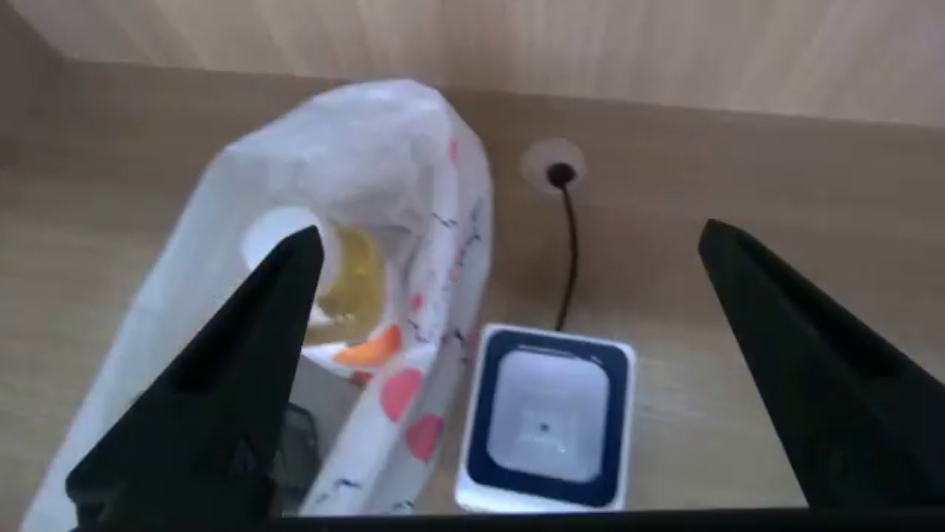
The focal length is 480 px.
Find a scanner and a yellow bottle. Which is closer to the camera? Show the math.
Scanner: at (547, 414), depth ≈ 28.5 cm
Yellow bottle: at (338, 266), depth ≈ 23.8 cm
Compare the depths: 23.8 < 28.5
Closer to the camera: yellow bottle
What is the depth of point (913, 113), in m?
0.390
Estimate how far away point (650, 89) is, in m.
0.427
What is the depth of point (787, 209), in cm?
40.9
